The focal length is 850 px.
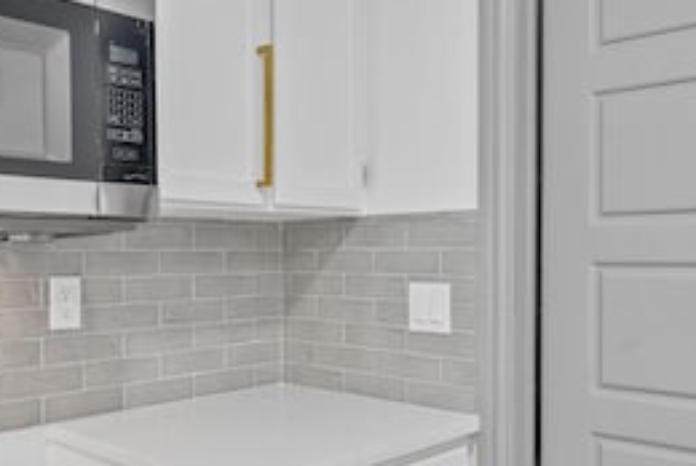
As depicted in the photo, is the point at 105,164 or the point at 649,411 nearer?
the point at 105,164

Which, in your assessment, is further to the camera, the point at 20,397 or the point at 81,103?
the point at 20,397

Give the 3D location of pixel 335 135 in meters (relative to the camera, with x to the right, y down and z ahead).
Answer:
(-0.03, -0.23, 2.02)

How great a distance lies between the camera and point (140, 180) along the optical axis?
1.49 meters

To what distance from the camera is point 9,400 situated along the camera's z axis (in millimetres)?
1705

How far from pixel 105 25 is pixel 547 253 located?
1.07m

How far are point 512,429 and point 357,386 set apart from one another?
43cm

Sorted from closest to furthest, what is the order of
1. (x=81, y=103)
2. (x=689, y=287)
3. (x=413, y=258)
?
(x=81, y=103), (x=689, y=287), (x=413, y=258)

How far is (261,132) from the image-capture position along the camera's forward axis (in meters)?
1.83

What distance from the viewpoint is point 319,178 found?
77.5 inches

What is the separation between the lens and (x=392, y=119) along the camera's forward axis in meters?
2.09

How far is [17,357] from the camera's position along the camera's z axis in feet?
5.65

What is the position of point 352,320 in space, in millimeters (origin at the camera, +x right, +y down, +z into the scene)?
(7, 224, 2172)

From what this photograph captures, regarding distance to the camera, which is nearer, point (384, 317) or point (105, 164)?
point (105, 164)

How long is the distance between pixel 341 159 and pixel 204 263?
17.1 inches

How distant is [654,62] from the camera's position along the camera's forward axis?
1747mm

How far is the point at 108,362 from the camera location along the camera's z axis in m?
1.89

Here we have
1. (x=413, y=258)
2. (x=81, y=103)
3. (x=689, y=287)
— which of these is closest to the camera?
(x=81, y=103)

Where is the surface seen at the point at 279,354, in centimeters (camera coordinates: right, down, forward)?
(-19, 34, 232)

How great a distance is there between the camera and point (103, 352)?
1879mm

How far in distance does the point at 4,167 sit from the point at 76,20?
0.95 ft

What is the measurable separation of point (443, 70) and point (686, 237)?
67 centimetres

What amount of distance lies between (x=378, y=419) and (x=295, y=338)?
0.48 meters
